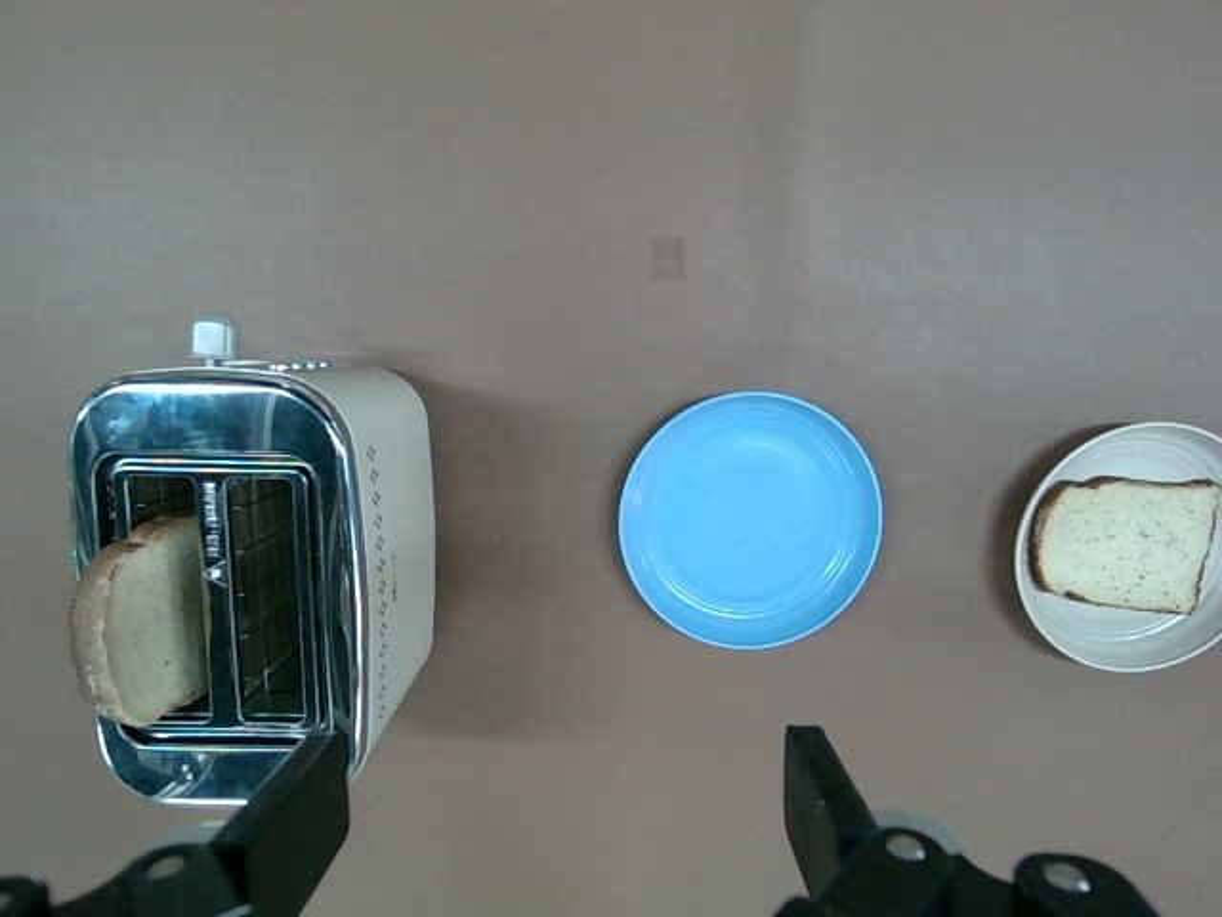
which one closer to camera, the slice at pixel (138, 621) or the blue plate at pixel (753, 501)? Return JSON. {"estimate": "slice"}
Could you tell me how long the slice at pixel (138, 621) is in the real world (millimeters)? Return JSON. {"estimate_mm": 98}
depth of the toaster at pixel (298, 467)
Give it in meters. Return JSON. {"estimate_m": 0.385}
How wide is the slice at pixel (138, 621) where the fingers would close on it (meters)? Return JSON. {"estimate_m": 0.069}
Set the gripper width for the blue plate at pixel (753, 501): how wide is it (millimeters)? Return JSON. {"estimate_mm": 199}
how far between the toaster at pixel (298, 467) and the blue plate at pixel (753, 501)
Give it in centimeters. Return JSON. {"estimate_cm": 32.8}
